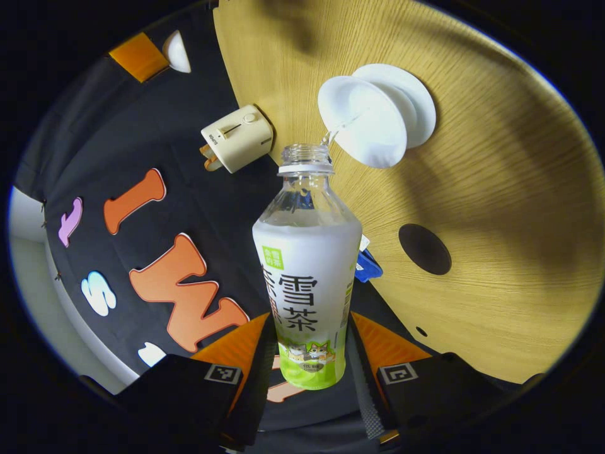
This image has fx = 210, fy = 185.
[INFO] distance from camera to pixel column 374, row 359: 0.07 meters
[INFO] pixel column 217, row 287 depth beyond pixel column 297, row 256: 0.46 meters
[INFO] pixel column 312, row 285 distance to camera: 0.09 meters
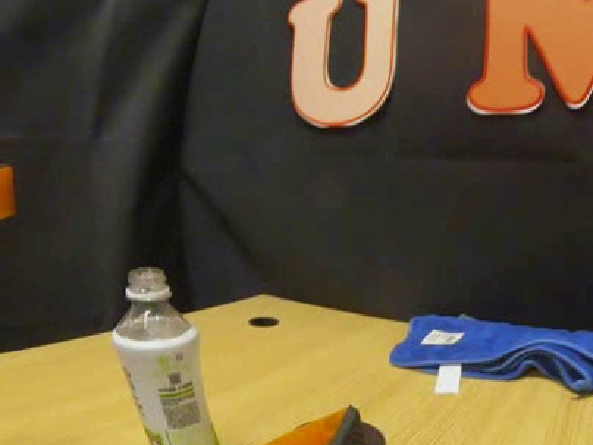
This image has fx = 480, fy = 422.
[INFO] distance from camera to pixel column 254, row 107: 1.02 meters
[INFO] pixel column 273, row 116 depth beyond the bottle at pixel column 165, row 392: 0.68 meters
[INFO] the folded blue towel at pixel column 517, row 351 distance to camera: 0.51 meters
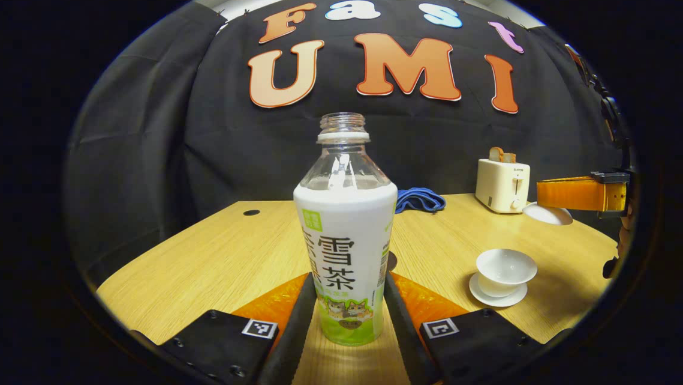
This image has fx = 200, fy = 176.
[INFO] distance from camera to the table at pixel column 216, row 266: 0.25 meters
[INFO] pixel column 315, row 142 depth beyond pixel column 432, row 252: 0.29 meters
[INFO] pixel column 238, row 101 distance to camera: 0.56 meters
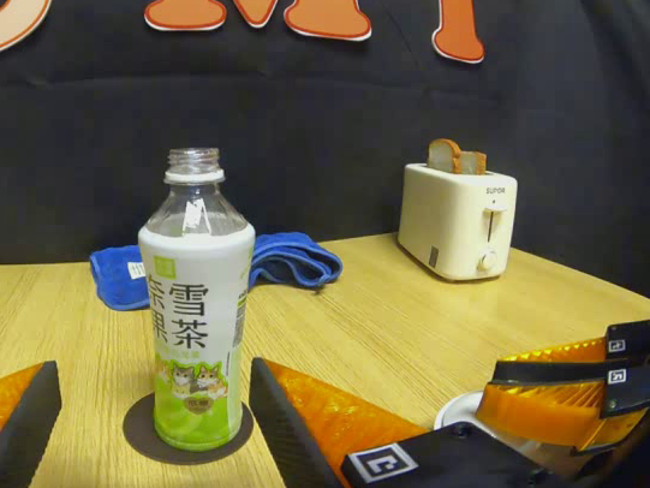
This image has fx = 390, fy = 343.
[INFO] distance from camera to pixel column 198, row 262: 0.16 meters
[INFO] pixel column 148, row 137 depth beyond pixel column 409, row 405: 0.18 meters
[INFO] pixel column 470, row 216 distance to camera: 0.51 meters
